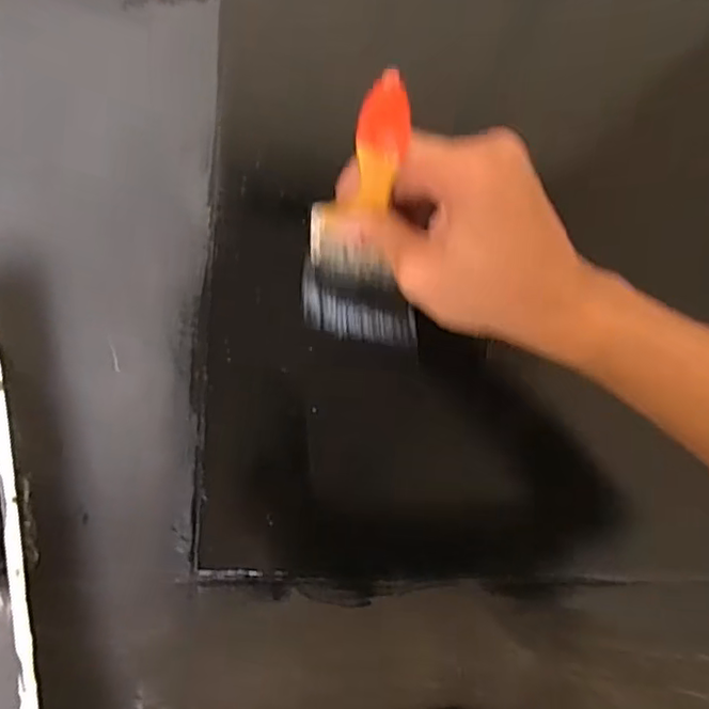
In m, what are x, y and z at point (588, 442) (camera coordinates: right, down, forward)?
(0.230, 0.087, 0.655)

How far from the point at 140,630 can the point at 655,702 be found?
0.334 metres

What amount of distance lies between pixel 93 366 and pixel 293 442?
0.278 m

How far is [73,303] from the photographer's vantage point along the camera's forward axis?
0.424 meters

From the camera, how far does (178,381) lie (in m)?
0.424

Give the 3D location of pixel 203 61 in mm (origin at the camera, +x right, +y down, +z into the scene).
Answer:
(-101, -196, 446)

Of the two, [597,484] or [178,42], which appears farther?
[597,484]

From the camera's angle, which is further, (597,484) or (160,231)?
(597,484)

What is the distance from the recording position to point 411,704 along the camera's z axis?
1.381ft

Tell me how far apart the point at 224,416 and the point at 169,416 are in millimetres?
201

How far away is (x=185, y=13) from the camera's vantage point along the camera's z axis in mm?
447

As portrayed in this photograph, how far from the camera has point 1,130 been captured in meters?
0.432

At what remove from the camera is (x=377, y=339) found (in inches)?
17.35

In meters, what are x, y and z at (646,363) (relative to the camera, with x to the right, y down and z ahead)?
(0.125, 0.004, 0.285)

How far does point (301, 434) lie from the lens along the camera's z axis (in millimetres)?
670

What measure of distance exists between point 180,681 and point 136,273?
0.837ft

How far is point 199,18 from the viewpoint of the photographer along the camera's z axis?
44.8 cm

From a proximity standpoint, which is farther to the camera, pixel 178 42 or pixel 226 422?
pixel 226 422

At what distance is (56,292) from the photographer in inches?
16.72

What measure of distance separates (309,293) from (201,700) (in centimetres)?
26.2

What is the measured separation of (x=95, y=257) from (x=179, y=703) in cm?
28.2
